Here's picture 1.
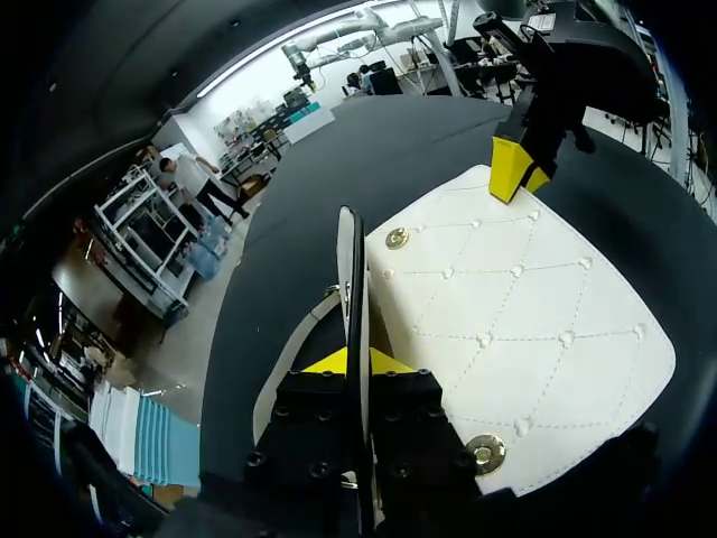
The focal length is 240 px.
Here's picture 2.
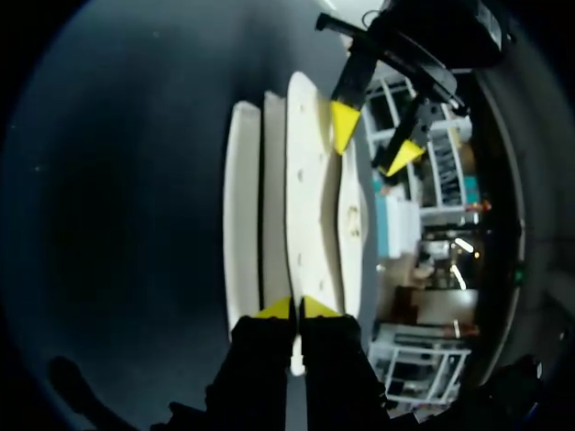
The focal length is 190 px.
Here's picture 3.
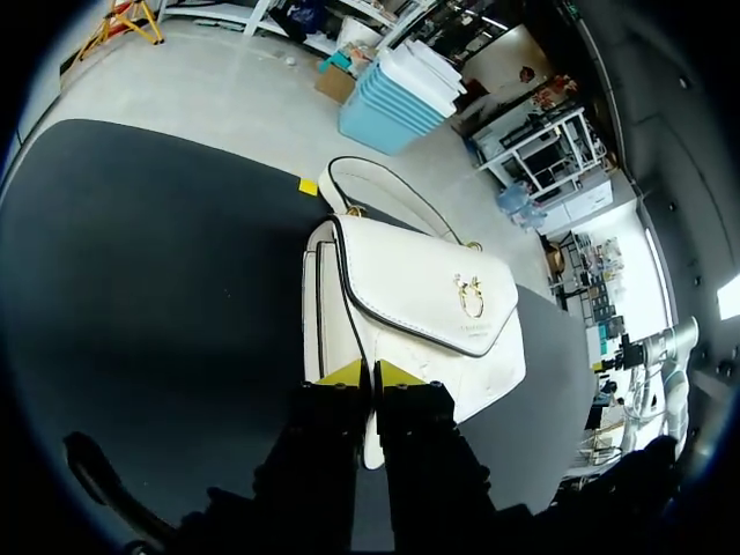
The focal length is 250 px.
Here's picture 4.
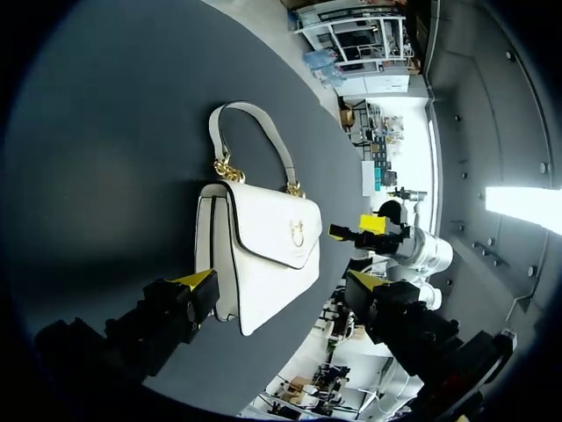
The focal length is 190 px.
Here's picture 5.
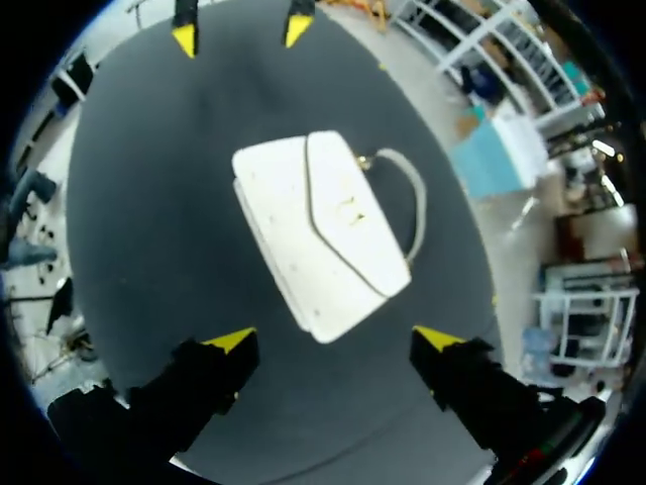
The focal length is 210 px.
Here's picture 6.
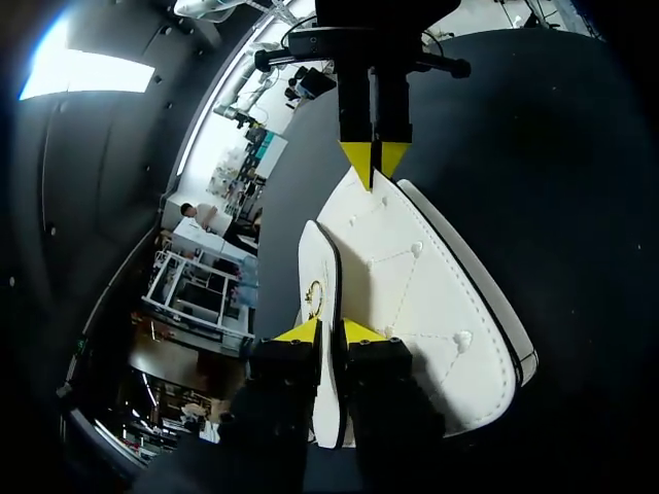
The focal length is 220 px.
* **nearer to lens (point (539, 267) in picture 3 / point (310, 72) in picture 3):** point (310, 72) in picture 3
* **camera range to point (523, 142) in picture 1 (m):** 0.10
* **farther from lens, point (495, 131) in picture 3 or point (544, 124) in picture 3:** point (495, 131) in picture 3
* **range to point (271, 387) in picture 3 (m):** 0.13
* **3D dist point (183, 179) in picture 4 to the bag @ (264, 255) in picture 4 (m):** 0.10
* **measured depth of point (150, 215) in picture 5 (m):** 0.19
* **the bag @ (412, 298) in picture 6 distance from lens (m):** 0.10
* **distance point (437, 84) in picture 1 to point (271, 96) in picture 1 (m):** 3.87
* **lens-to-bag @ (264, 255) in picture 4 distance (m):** 0.16
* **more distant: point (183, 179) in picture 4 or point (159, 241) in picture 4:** point (183, 179) in picture 4
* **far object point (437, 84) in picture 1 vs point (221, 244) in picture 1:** point (437, 84) in picture 1
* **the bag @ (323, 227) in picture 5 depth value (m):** 0.19
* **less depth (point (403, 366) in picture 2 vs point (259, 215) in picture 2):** point (259, 215) in picture 2
